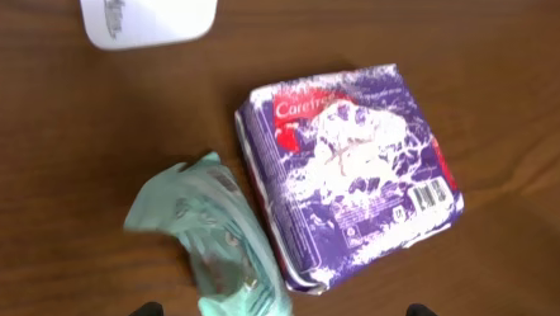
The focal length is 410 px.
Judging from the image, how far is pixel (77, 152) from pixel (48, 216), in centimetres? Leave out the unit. 4.2
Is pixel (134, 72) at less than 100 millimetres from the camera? No
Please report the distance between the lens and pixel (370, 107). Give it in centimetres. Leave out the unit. 25.8
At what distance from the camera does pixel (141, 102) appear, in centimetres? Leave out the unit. 28.2
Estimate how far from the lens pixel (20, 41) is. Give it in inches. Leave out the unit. 10.7
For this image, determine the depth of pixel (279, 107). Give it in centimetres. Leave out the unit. 24.7
